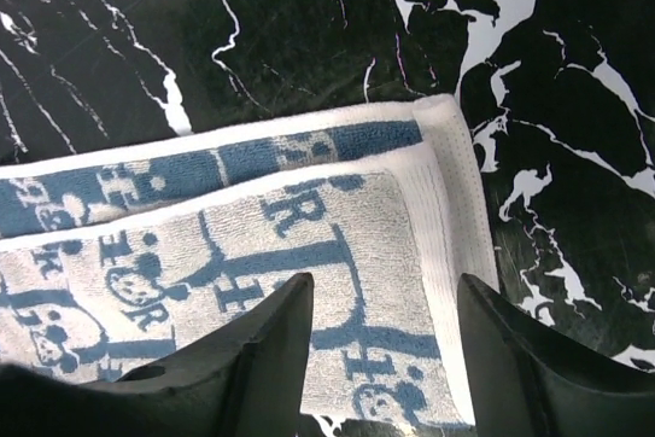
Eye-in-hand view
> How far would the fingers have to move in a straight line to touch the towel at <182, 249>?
107 millimeters
